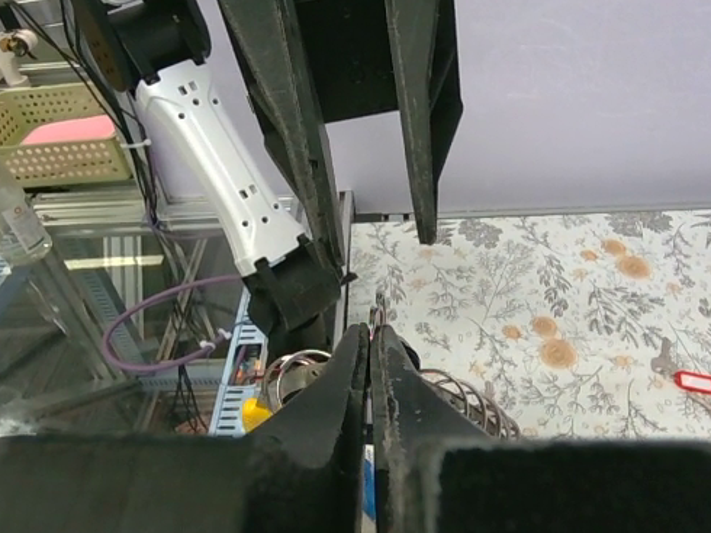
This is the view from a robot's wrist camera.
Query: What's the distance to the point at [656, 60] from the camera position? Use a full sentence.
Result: The estimated depth of the point at [656, 60] from the camera is 70.5 cm.
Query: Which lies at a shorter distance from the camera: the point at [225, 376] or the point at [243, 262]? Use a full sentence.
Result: Between the point at [225, 376] and the point at [243, 262], the one more in the foreground is the point at [243, 262].
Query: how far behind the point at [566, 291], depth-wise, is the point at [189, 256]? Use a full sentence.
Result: The range offset of the point at [189, 256] beyond the point at [566, 291] is 11.7 cm.
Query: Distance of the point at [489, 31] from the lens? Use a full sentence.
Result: The image puts the point at [489, 31] at a depth of 69.2 cm.
